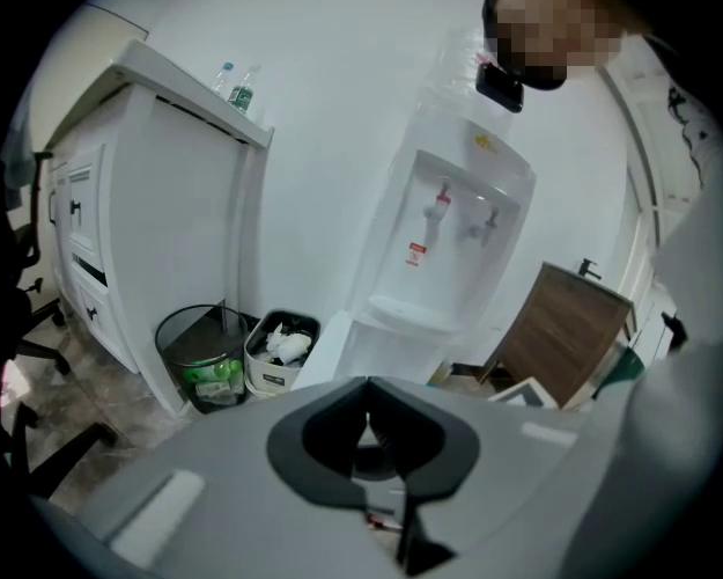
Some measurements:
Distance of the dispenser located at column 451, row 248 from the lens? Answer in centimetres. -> about 32.3 cm
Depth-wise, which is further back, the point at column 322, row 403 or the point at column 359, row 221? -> the point at column 359, row 221
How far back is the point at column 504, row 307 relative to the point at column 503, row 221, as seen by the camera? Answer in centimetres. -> about 40.2 cm
